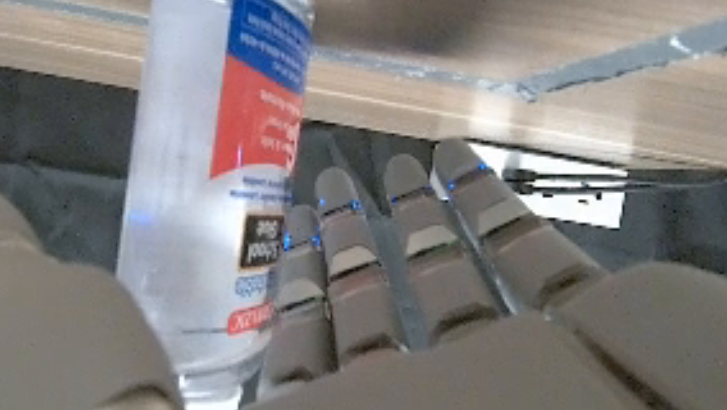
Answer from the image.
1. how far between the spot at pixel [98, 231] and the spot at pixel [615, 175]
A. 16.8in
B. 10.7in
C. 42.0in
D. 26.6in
A. 16.8in
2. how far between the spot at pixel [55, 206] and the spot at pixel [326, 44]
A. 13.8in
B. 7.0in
A. 13.8in
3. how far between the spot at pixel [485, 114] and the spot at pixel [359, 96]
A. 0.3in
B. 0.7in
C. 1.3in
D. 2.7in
D. 2.7in
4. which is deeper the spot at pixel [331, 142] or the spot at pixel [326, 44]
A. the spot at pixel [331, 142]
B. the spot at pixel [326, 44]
A. the spot at pixel [331, 142]
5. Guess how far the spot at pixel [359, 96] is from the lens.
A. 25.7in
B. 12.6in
B. 12.6in
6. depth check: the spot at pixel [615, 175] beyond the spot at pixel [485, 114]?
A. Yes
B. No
A. Yes
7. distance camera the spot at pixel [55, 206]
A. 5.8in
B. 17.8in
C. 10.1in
B. 17.8in
